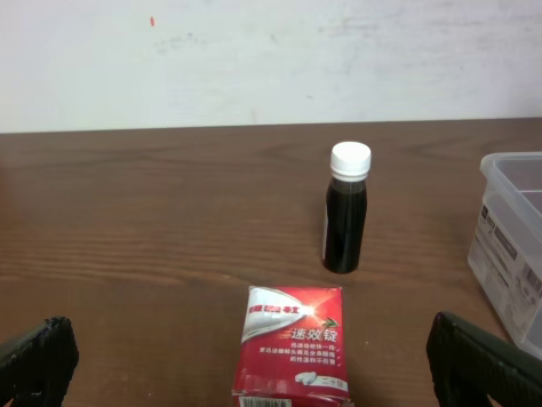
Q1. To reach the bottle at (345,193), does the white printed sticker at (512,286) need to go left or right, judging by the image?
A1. left

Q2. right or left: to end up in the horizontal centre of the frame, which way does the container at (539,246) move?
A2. left

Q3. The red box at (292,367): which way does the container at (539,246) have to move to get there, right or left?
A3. left

